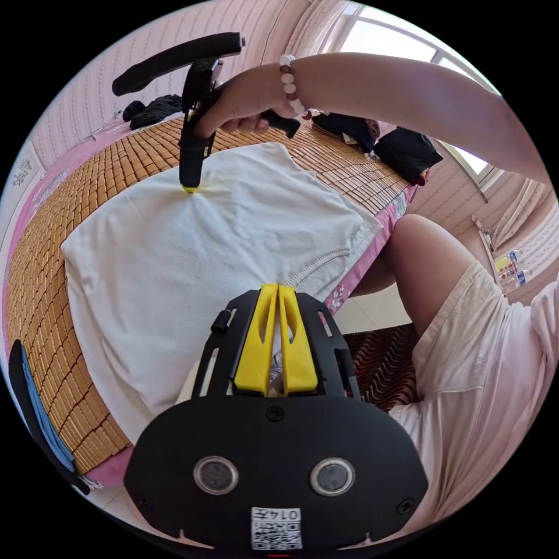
Of the spot at pixel <344, 187> and the spot at pixel <319, 233>, the one in front from the camera's view is the spot at pixel <319, 233>.
In the real scene, the spot at pixel <309, 304> and the spot at pixel <148, 259> are separated by 208mm, point to point.
The photo places the spot at pixel <318, 187> at a depth of 306mm.
Of the two, the spot at pixel <148, 259> and the spot at pixel <394, 253>, the one nearest the camera is the spot at pixel <148, 259>.
As far as I can tell, the spot at pixel <187, 311> is 162mm from the camera.
As far as I can tell, the spot at pixel <309, 304> is 103mm from the camera.
The direct distance between the spot at pixel <319, 233> and the spot at pixel <344, 187> works out to 209mm.
